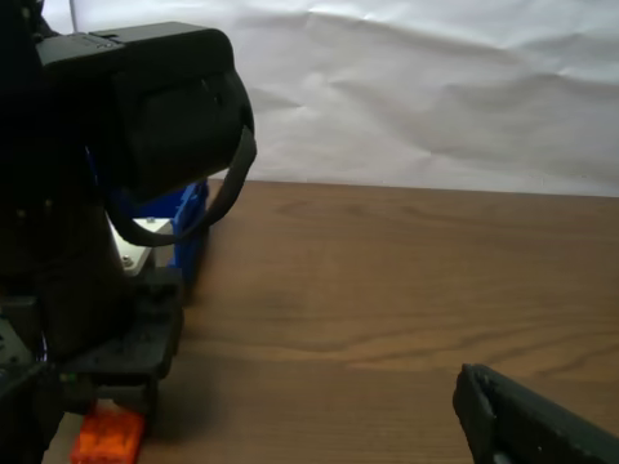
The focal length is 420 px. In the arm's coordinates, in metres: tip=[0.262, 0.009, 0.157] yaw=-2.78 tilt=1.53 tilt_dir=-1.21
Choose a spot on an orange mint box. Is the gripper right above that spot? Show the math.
Orange mint box: pixel (106, 436)
Going straight down, the gripper lands: below the image
Offset right in the image ~ -0.091 m
Offset up in the image ~ 0.081 m
Image right, in the arm's axes = (cos(yaw), sin(yaw)) = (cos(-2.78), sin(-2.78)) = (-0.935, -0.354)
Image up, in the arm's axes = (-sin(yaw), cos(yaw)) = (0.354, -0.935)
Move = offset right * image right + offset up * image up = -0.091 * (-0.935, -0.354) + 0.081 * (0.354, -0.935) = (0.114, -0.044) m
Goal = tip + move = (0.262, 0.009) + (0.114, -0.044) = (0.376, -0.035) m
Distance to move = sqrt(0.114**2 + (-0.044)**2) = 0.122 m
Lined up (within 0.02 m)? 0.122 >= 0.02, so no
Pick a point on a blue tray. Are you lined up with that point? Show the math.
Blue tray: pixel (181, 212)
Going straight down, the gripper lands: below the image
Offset right in the image ~ -0.074 m
Offset up in the image ~ 0.249 m
Image right, in the arm's axes = (cos(yaw), sin(yaw)) = (cos(-2.78), sin(-2.78)) = (-0.935, -0.354)
Image up, in the arm's axes = (-sin(yaw), cos(yaw)) = (0.354, -0.935)
Move = offset right * image right + offset up * image up = -0.074 * (-0.935, -0.354) + 0.249 * (0.354, -0.935) = (0.157, -0.207) m
Goal = tip + move = (0.262, 0.009) + (0.157, -0.207) = (0.419, -0.198) m
Distance to move = sqrt(0.157**2 + (-0.207)**2) = 0.260 m
Lined up (within 0.02 m)? 0.260 >= 0.02, so no
